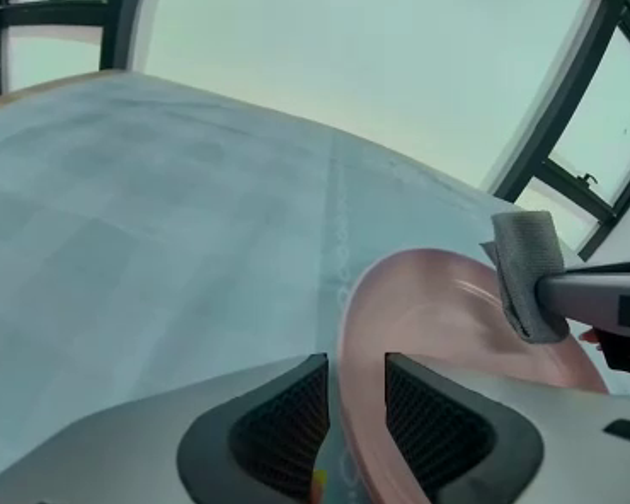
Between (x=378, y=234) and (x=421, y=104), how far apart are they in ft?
2.500

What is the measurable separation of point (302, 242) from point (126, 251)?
135 millimetres

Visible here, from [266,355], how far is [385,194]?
29.4cm

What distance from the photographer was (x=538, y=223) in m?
0.138

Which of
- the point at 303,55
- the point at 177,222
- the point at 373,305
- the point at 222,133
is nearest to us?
the point at 373,305

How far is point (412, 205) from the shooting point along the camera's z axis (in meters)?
0.371

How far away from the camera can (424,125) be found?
31.95 inches

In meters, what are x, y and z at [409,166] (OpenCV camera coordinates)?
(0.216, -0.199, 0.545)

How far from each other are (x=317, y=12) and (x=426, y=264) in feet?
2.842

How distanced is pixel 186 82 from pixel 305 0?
503 millimetres

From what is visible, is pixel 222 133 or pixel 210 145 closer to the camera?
pixel 210 145

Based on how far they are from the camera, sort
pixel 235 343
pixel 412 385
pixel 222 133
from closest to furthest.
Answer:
pixel 412 385 → pixel 235 343 → pixel 222 133

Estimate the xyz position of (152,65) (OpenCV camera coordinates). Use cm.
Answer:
(-63.2, -66.3, 75.4)

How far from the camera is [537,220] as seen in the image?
0.456ft

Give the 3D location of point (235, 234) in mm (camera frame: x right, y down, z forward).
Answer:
(-65, -14, 210)

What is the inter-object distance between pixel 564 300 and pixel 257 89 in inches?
38.38

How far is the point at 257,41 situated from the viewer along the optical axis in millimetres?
693

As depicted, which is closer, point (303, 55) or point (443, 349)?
point (443, 349)

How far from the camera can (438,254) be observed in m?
0.228

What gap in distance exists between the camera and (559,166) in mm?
775

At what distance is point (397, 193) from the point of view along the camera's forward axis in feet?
1.267

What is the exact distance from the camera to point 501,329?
0.672 ft
